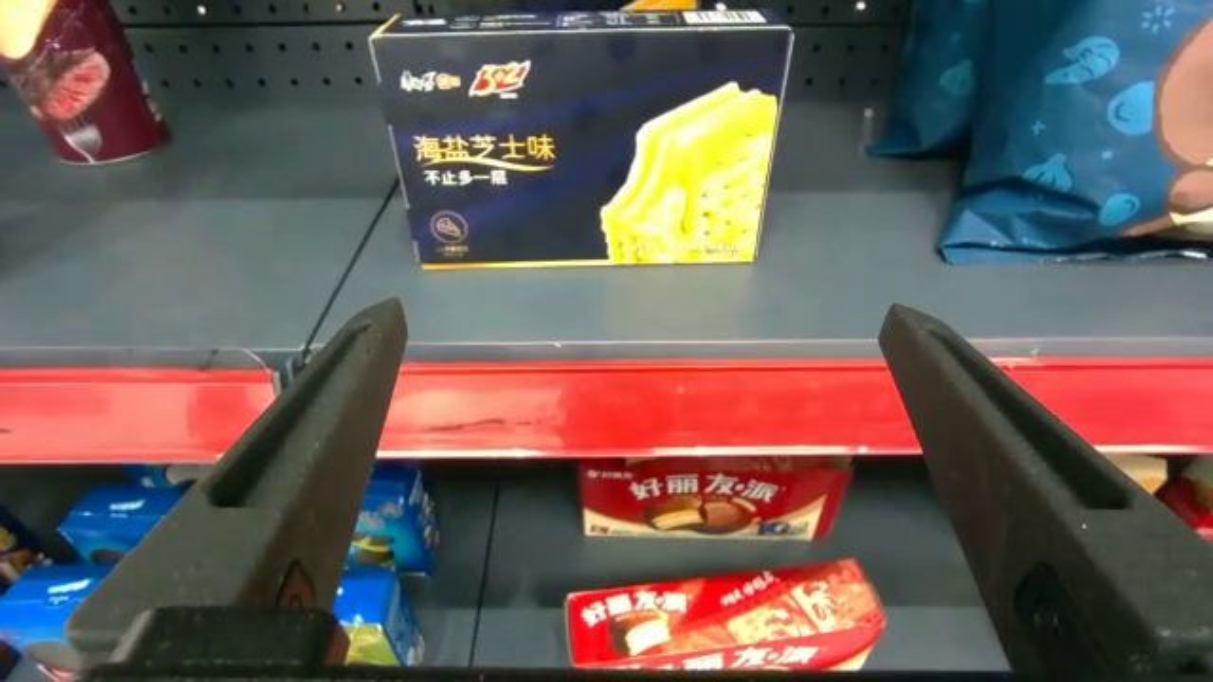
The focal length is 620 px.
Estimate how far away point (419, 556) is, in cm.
59.8
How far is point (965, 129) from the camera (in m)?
0.351
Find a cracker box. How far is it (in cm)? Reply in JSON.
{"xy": [793, 618], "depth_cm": 47.6}
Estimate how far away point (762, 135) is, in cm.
27.2
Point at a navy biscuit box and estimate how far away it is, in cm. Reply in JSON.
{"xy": [582, 122], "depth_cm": 27.0}
